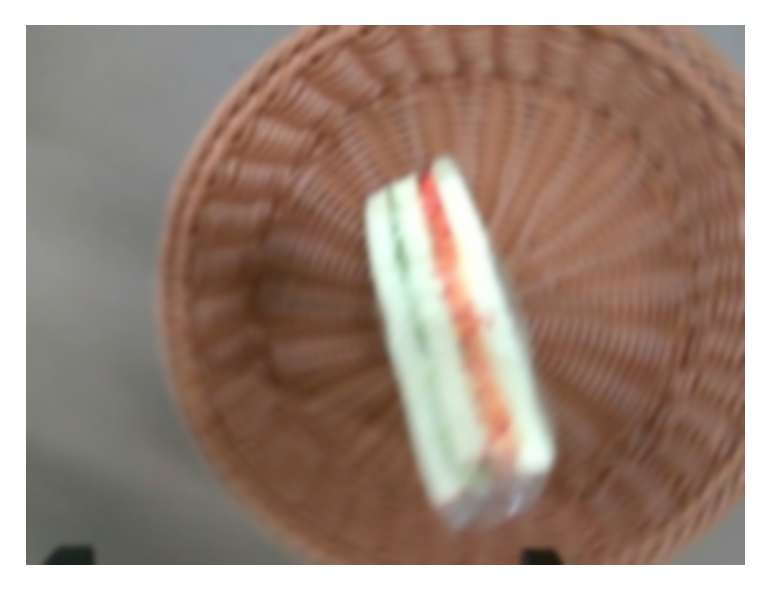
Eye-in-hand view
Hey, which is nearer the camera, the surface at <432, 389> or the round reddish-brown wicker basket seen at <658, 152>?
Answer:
The surface at <432, 389>.
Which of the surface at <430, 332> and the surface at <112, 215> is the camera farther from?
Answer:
The surface at <112, 215>.
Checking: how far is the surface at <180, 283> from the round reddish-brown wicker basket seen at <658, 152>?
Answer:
0.229 m.
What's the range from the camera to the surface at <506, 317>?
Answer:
0.280 m.
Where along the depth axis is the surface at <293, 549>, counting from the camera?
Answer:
0.351 m.
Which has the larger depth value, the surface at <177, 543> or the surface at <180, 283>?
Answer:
The surface at <177, 543>.
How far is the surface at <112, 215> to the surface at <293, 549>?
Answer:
0.198 m.
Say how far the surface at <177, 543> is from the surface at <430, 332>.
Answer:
0.234 m.
